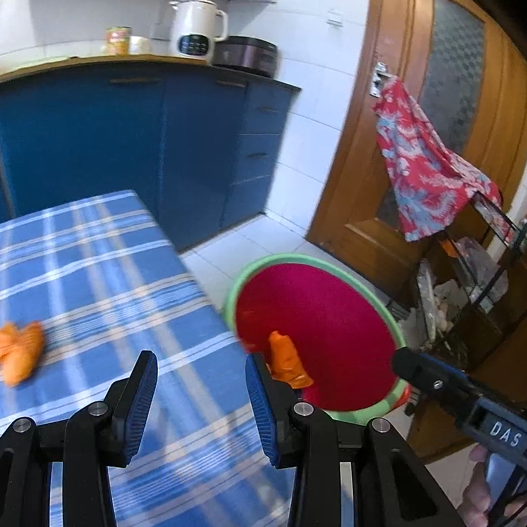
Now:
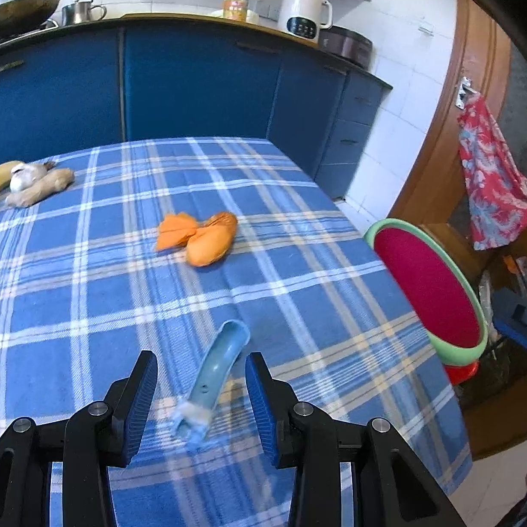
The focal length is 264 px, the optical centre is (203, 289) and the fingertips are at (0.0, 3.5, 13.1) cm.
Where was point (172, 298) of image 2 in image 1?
out of view
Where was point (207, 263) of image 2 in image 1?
[15, 384]
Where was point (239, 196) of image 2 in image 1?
[68, 286]
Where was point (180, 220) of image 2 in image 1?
[0, 336]
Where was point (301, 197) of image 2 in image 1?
[138, 268]
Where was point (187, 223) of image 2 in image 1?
[5, 339]
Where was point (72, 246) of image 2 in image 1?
out of view
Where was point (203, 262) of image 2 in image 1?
[11, 383]
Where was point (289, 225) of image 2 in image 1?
[112, 314]
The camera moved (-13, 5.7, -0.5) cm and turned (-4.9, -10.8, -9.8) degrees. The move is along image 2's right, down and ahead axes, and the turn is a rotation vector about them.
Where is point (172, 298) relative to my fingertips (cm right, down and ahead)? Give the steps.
Match in image 1: out of view, so can't triangulate
Depth by eye ≈ 19.2 cm
Right of the camera = (x − centre x) × depth ÷ focal length = (172 − 203) × 19.2 ÷ 264 = -2.3 cm
Down from the camera = (y − centre y) × depth ÷ focal length = (298 − 289) × 19.2 ÷ 264 = 0.7 cm
From the fingertips = (right, down, depth) − fingertips = (-2.3, 0.7, 19.2) − (0.0, 3.5, 13.1) = (-2.3, -2.8, 6.1) cm
Between the fingers? no
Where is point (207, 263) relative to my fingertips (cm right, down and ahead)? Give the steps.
Match in image 1: (15, 384)
Lens distortion: too large to triangulate
Depth by eye ≈ 20.1 cm
Right of the camera = (x − centre x) × depth ÷ focal length = (207 − 203) × 20.1 ÷ 264 = 0.3 cm
Down from the camera = (y − centre y) × depth ÷ focal length = (263 − 289) × 20.1 ÷ 264 = -2.0 cm
From the fingertips = (right, down, depth) − fingertips = (0.3, -2.0, 20.1) − (0.0, 3.5, 13.1) = (0.3, -5.5, 7.0) cm
Between the fingers? no
